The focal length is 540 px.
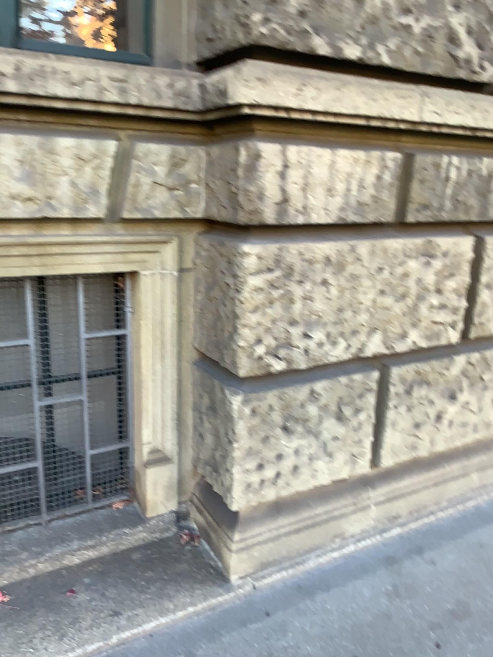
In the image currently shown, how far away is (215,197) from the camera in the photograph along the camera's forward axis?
5.98 feet

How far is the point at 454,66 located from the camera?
6.33ft

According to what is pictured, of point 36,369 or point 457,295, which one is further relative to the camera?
point 457,295

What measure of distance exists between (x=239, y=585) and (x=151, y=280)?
3.87 ft

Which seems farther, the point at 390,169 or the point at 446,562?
the point at 446,562

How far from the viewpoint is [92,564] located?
80.4 inches

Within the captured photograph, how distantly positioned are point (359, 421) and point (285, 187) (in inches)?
38.6

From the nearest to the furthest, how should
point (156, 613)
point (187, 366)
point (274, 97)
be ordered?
1. point (274, 97)
2. point (156, 613)
3. point (187, 366)

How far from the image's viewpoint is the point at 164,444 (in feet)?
7.14

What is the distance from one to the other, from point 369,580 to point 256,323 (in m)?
1.14

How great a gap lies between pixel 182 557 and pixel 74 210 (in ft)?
4.48

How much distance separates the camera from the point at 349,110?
173 cm

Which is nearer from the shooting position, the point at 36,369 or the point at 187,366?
the point at 36,369

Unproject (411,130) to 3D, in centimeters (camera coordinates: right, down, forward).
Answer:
(59, -68, 194)

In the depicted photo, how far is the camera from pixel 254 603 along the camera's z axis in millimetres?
1971

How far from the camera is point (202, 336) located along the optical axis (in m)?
2.06

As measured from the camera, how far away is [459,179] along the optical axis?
2.09 m

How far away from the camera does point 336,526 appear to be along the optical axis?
2217 millimetres

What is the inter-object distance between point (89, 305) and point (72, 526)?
87cm

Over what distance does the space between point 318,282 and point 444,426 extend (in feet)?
3.39

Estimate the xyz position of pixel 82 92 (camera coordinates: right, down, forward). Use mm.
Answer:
(-487, -682, 1613)

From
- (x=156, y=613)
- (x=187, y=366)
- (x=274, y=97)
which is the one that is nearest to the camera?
(x=274, y=97)

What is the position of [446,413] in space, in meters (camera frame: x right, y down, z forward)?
(0.89, 0.41, 2.40)
